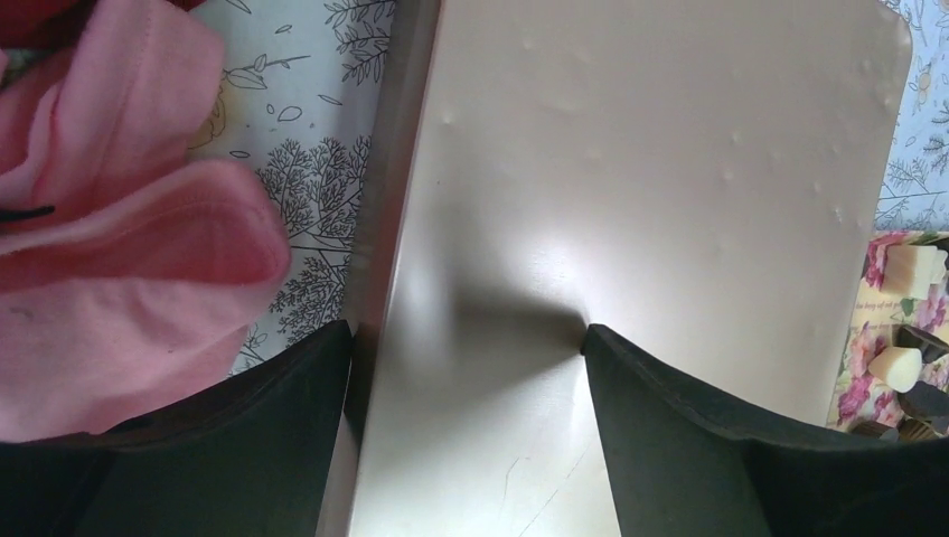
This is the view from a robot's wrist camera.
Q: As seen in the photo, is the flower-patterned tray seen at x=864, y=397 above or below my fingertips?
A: below
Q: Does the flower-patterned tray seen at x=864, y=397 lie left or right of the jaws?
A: right
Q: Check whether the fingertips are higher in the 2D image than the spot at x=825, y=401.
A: yes
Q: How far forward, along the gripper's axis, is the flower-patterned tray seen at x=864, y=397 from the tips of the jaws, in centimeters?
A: 6.8 centimeters
